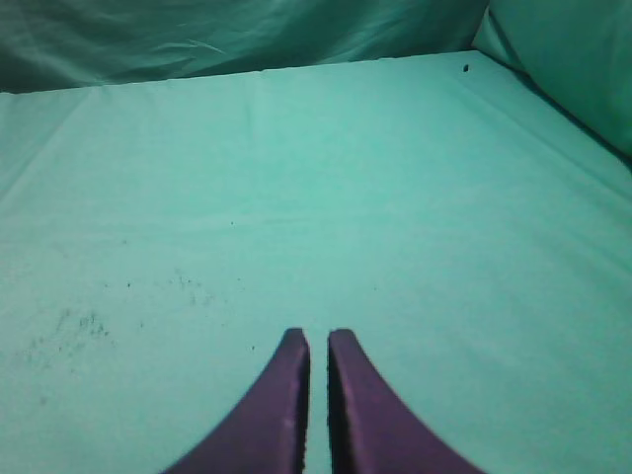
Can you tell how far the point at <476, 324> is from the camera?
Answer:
Around 30.1 centimeters.
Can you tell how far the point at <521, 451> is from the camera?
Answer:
Around 23.7 centimeters.
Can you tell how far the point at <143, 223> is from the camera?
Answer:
Around 41.7 centimeters.
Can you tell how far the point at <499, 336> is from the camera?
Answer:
Around 29.2 centimeters.
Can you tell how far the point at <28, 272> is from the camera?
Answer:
Around 37.6 centimeters.
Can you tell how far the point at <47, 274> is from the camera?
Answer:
Around 37.2 centimeters.
